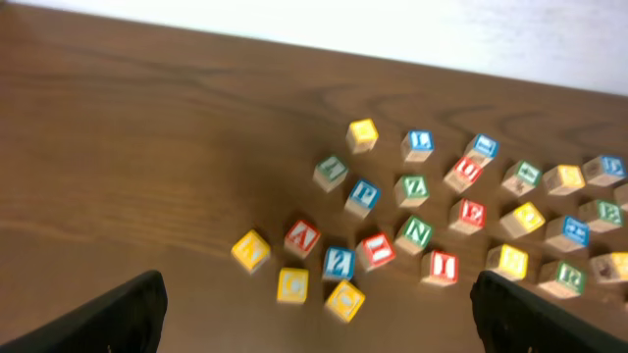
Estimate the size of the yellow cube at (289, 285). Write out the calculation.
Real size ≈ 2.9 cm
Endpoints: (279, 284), (307, 287)
Size in the image = sqrt((307 - 279)^2 + (287 - 284)^2) = 28 px
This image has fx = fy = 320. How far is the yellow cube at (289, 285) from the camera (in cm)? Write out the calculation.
Distance = focal length * real size / size in the image = 320 * 2.9 / 28 = 33.1 cm
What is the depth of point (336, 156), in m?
0.43
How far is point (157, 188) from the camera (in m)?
0.39
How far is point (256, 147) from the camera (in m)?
0.43
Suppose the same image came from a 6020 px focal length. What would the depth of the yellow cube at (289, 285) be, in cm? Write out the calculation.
Distance = focal length * real size / size in the image = 6020 * 2.9 / 28 = 623.5 cm
